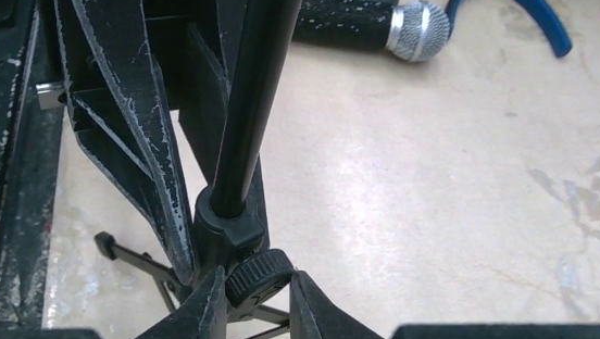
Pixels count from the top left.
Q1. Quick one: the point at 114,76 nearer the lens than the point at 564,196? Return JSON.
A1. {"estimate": true}

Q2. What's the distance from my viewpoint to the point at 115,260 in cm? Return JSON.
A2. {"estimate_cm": 30.5}

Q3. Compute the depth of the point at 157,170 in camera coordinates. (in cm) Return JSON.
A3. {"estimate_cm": 14.3}

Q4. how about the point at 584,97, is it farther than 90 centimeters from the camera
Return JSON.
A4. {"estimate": false}

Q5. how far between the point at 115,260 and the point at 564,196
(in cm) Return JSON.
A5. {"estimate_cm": 33.9}

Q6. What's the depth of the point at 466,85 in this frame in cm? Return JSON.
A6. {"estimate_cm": 42.7}

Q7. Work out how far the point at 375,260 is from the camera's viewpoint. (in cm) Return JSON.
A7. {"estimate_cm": 33.2}

